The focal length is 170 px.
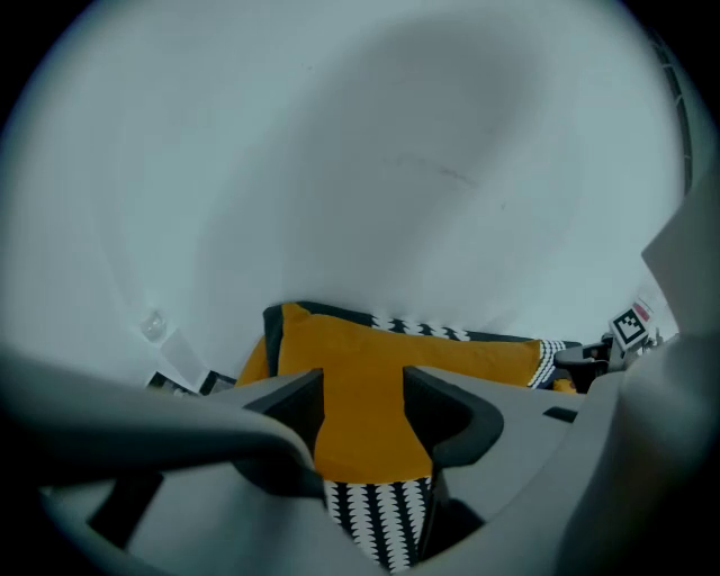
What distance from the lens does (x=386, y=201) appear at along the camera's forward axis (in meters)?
0.226

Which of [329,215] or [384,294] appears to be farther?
[384,294]

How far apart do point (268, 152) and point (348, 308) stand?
29.1 centimetres

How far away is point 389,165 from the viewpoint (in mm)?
198

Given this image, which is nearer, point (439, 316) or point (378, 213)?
point (378, 213)

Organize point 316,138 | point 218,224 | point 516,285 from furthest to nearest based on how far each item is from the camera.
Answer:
1. point 516,285
2. point 218,224
3. point 316,138

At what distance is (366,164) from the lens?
0.198 meters

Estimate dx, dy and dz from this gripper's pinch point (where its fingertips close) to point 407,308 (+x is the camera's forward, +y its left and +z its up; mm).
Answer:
(218, -84, 10)

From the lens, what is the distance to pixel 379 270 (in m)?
0.285

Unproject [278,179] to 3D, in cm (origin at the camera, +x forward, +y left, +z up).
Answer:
(20.6, 11.9, 15.4)

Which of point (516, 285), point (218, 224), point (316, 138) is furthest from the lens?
point (516, 285)

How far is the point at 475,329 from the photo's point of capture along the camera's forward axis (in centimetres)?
36.5

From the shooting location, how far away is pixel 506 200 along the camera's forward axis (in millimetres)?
210

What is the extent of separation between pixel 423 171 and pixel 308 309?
0.953 ft

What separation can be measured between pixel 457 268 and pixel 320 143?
0.293 metres

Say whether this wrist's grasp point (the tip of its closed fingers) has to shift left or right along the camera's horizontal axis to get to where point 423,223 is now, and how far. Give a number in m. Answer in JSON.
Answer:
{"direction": "right", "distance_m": 0.086}

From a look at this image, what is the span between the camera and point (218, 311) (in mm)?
337

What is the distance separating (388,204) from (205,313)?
0.489 metres

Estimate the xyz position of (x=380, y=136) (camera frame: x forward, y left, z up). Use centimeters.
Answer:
(17.7, -2.5, 19.5)

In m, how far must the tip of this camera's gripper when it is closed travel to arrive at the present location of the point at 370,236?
0.194

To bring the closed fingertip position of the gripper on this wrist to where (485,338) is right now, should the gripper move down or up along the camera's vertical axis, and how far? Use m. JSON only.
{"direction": "down", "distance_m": 0.076}

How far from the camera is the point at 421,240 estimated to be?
10.06 inches

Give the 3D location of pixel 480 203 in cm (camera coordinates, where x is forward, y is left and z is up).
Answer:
(21.7, -18.6, 13.1)

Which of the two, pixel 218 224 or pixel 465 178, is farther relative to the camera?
pixel 218 224

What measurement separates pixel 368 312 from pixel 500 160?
0.346 m

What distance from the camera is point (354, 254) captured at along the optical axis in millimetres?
270

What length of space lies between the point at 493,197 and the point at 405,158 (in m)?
0.153
